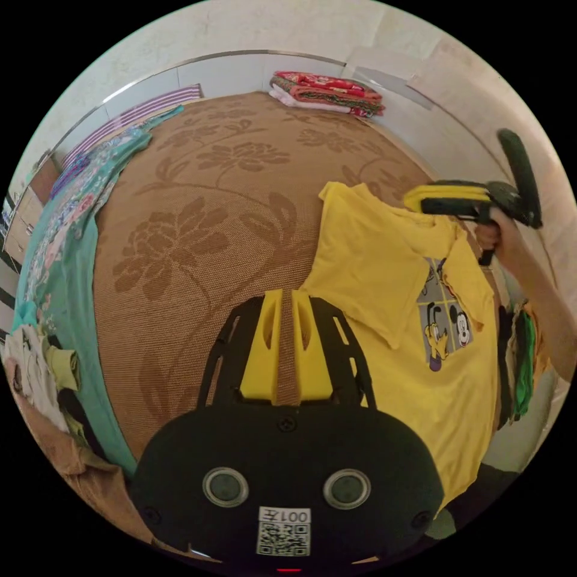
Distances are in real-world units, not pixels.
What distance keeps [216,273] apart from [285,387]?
16.7cm

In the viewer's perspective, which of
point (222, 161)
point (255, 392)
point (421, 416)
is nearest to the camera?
point (255, 392)

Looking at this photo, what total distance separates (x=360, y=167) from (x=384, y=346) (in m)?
0.41

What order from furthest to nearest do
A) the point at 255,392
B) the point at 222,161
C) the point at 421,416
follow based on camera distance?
the point at 222,161
the point at 421,416
the point at 255,392

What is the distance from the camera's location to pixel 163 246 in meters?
0.21

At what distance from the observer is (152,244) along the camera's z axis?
211 millimetres

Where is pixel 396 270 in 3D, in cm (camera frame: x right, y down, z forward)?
(17.0, -3.9, 24.1)

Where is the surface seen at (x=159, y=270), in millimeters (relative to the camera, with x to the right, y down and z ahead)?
(-191, -34, 201)

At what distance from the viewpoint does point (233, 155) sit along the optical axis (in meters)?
0.30

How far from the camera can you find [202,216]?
0.781 feet

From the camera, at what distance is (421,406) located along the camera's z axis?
0.18 metres

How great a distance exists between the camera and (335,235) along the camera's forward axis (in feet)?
0.81

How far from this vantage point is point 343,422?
1.82 inches

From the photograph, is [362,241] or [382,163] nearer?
[362,241]

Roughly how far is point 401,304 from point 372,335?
0.07 m

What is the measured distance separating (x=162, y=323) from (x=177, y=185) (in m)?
0.28

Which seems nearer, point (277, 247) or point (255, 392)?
point (255, 392)

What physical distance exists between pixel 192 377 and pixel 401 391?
272 millimetres

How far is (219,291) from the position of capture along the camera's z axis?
204mm

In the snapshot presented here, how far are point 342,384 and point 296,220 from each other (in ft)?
0.80

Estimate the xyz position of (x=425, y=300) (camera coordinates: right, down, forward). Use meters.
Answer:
(0.224, 0.011, 0.230)

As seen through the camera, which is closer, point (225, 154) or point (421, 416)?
point (421, 416)

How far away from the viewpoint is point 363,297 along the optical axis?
21.9 cm
